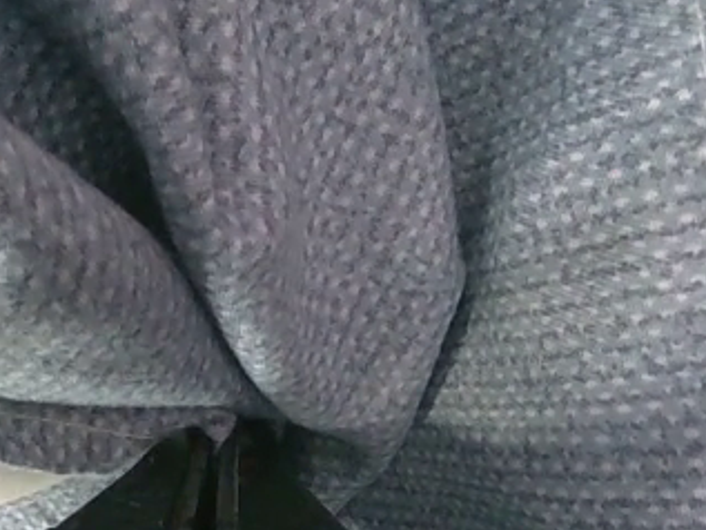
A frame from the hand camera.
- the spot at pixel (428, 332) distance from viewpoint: 0.12 m.
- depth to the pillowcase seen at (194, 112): 0.09 m.
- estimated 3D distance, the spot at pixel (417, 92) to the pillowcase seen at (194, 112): 0.03 m.
